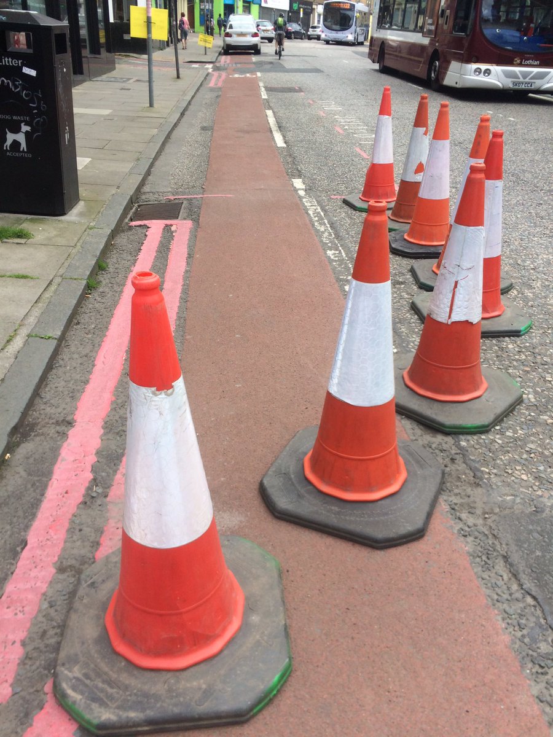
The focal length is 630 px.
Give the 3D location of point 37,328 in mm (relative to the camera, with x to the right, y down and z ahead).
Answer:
(-1489, -247, 3910)

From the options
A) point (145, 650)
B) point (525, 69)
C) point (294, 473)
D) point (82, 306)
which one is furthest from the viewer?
point (525, 69)

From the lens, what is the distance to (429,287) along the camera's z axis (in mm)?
4879

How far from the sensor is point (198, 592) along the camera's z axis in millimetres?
1981

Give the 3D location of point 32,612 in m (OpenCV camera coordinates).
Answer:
(-0.85, 0.85, 2.19)

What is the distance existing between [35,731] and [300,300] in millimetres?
3432

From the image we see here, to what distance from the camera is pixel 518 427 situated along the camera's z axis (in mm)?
3270

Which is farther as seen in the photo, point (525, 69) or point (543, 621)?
point (525, 69)

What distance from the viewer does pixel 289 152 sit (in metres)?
10.0

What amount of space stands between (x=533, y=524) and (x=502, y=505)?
149mm

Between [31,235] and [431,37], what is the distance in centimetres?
1590

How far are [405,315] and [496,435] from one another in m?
1.49

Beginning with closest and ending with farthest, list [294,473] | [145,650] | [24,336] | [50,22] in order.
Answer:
1. [145,650]
2. [294,473]
3. [24,336]
4. [50,22]

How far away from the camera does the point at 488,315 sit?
14.4 feet

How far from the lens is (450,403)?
3371 millimetres

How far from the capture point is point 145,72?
2034 centimetres

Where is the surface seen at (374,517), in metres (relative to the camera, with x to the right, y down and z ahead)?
(0.40, 0.61, 2.58)

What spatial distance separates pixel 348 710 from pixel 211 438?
5.01 ft

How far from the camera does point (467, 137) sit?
442 inches

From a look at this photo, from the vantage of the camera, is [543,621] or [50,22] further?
[50,22]

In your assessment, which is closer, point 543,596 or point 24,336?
point 543,596

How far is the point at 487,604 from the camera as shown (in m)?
2.25

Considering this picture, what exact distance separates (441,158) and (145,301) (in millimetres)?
4075
